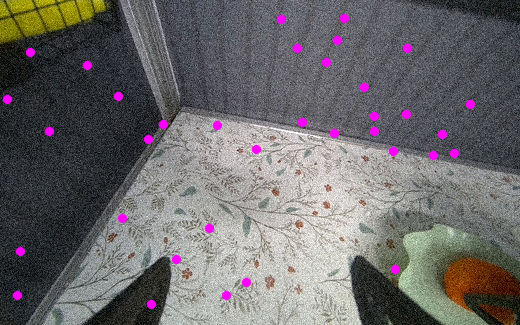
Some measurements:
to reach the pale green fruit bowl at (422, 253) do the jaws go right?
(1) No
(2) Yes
2
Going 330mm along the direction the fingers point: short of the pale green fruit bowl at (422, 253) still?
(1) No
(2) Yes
1
